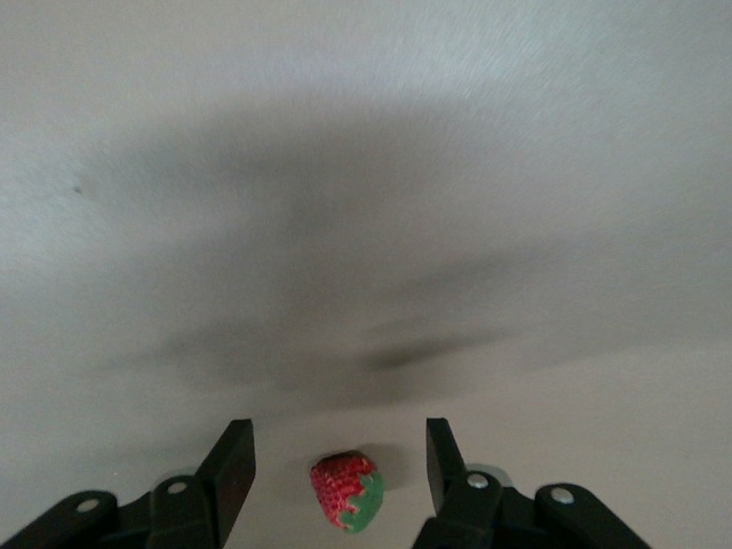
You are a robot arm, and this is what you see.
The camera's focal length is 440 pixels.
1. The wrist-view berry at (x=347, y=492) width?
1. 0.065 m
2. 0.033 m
2
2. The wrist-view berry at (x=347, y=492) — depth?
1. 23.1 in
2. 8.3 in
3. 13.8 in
2
